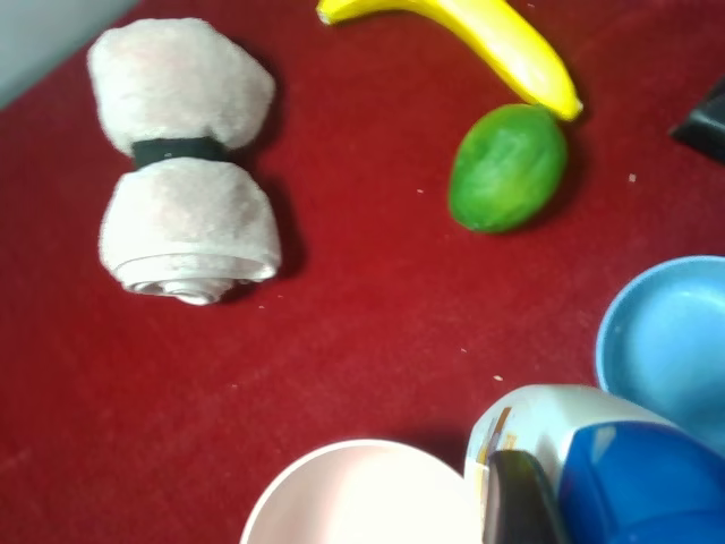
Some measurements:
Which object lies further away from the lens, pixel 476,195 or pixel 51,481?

pixel 51,481

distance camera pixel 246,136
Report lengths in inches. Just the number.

17.7

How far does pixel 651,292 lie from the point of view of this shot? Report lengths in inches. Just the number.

15.5

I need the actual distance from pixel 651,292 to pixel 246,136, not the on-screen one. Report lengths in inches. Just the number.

10.5

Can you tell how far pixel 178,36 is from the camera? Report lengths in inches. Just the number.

16.6

